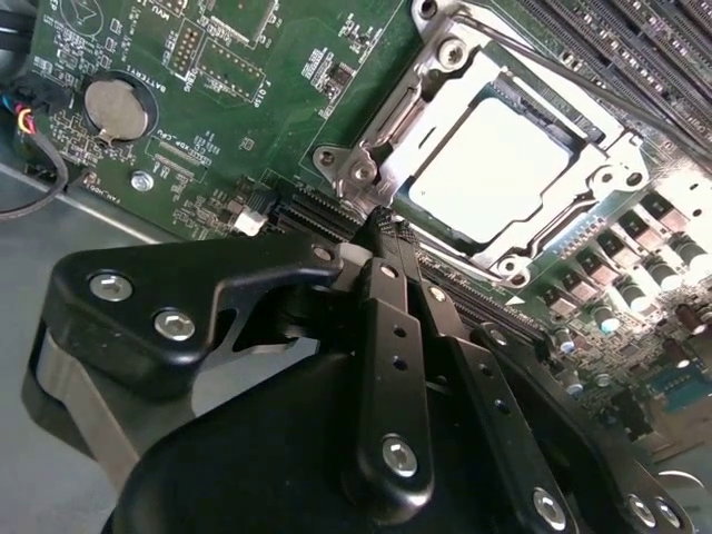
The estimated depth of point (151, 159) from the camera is 0.158 metres.
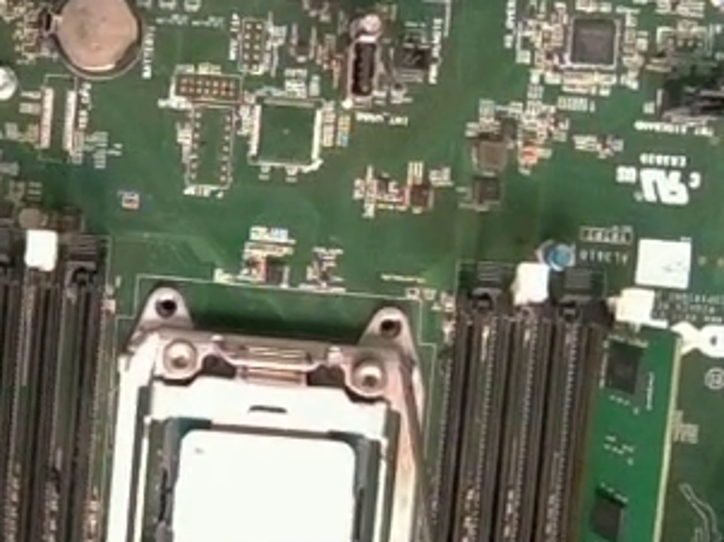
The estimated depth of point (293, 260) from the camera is 0.237 metres.
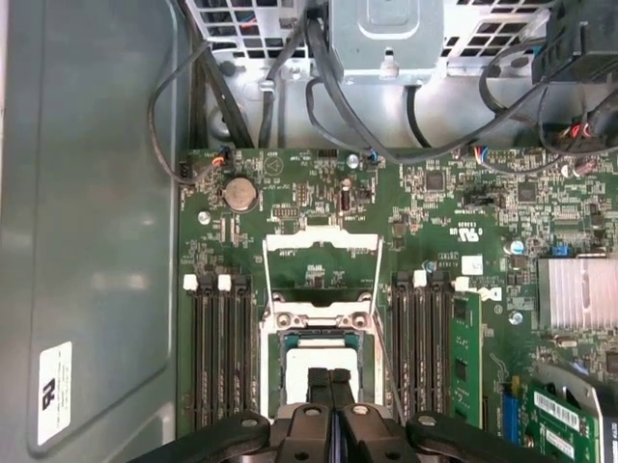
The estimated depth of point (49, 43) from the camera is 0.128 metres.
